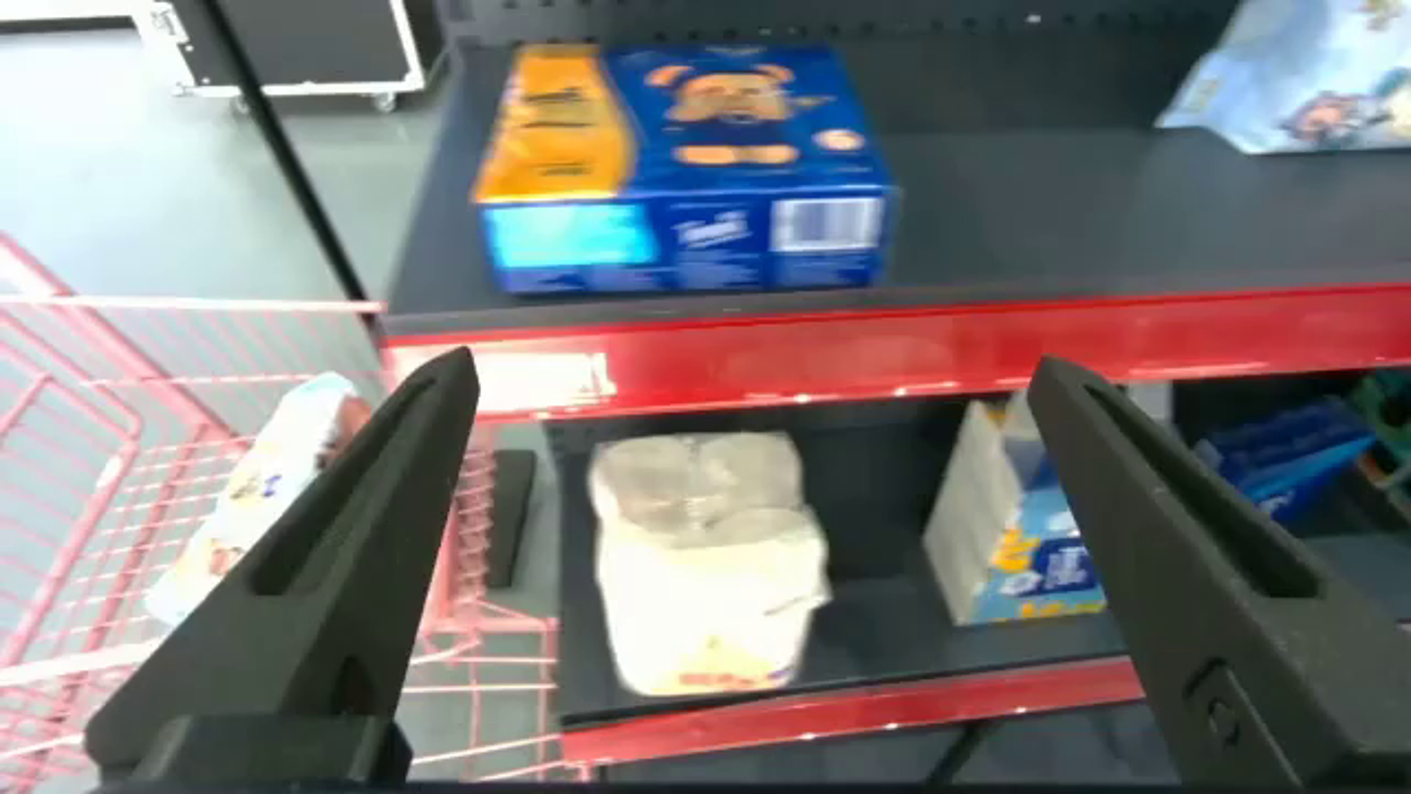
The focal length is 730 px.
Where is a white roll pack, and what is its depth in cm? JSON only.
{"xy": [706, 552], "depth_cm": 49.7}
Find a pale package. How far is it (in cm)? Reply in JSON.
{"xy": [254, 488], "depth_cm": 52.9}
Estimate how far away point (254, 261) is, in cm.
188.4
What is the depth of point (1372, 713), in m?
0.065
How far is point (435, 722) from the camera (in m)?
1.083
